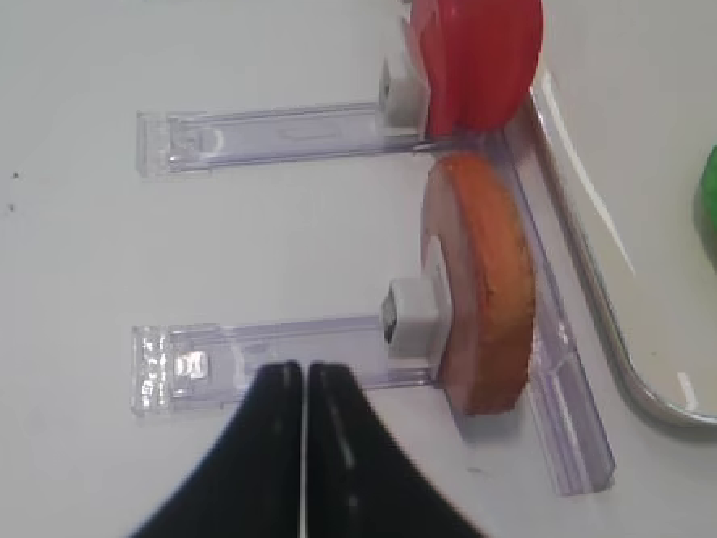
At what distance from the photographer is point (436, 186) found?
30.1 cm

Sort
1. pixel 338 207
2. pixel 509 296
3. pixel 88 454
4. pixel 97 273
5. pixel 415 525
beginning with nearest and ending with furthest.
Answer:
pixel 415 525
pixel 509 296
pixel 88 454
pixel 97 273
pixel 338 207

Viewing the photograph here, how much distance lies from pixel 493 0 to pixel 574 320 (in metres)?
0.146

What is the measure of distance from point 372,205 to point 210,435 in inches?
5.29

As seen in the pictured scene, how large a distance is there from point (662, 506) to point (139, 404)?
20.8 centimetres

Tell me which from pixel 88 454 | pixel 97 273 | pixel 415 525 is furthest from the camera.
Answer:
pixel 97 273

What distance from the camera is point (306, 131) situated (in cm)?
40.9

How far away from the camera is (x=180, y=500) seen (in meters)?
0.081

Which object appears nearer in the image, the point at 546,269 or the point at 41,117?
the point at 546,269

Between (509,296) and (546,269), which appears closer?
(509,296)

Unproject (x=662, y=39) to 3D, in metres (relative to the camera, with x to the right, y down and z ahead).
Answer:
(0.170, -0.129, 0.453)

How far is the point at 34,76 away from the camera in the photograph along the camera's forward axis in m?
0.421

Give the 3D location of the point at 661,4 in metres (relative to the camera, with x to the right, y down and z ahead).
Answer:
(0.175, -0.154, 0.467)

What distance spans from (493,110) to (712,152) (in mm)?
108

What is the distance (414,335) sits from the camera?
1.039 ft

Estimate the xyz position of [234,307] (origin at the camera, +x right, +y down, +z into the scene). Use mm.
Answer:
(-55, 17, 353)

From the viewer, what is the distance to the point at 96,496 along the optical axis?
307 millimetres

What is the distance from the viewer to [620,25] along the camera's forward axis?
45.9 cm

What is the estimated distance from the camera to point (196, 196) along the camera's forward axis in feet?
1.259

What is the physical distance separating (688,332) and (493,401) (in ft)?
0.402

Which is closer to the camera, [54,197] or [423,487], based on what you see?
[423,487]

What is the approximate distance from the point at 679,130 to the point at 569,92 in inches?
2.26

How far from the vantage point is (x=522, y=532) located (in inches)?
12.33
